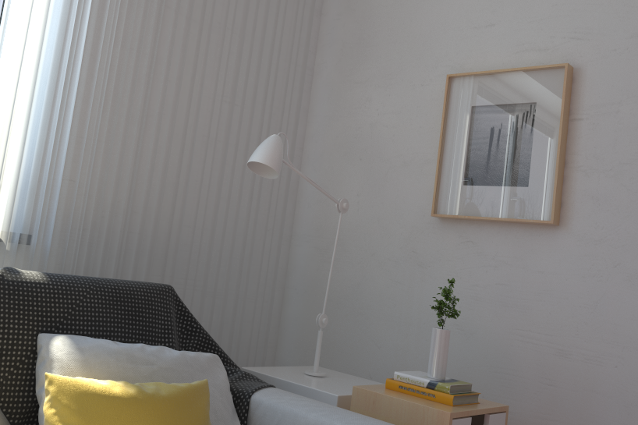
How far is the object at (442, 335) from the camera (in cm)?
197.0
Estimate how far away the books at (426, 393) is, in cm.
196.6
